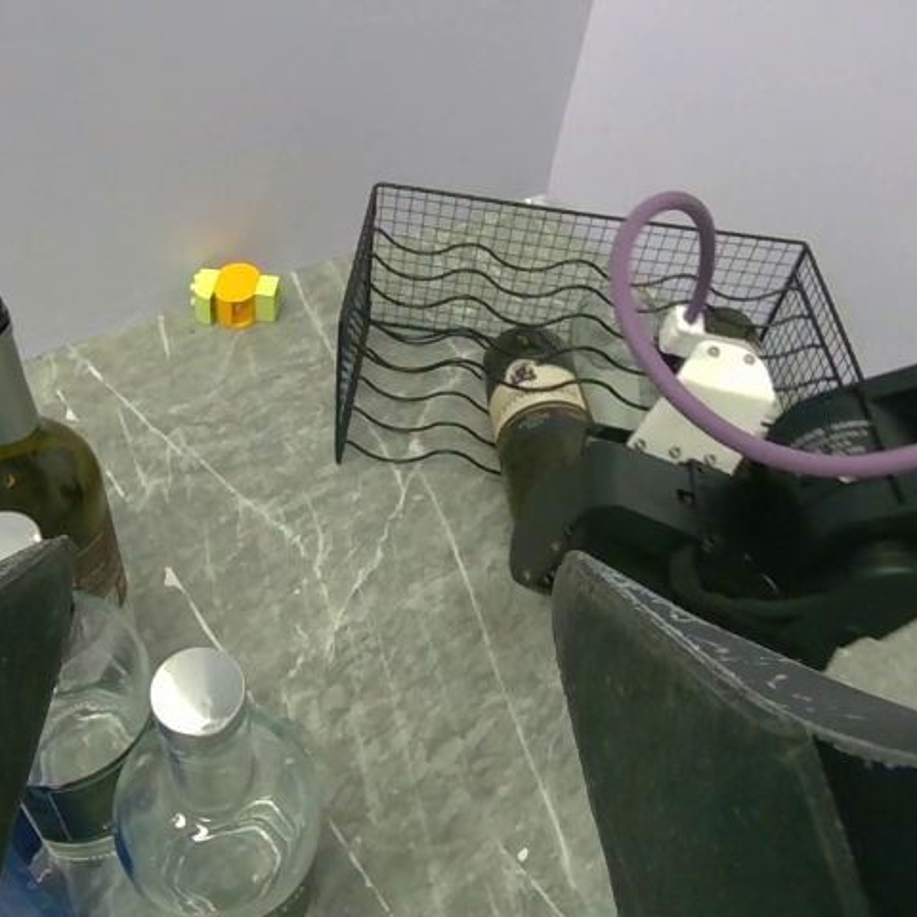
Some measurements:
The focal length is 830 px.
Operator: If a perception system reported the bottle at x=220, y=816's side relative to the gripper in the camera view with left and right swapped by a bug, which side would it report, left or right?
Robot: right
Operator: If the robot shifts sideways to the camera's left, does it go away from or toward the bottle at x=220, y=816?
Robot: toward
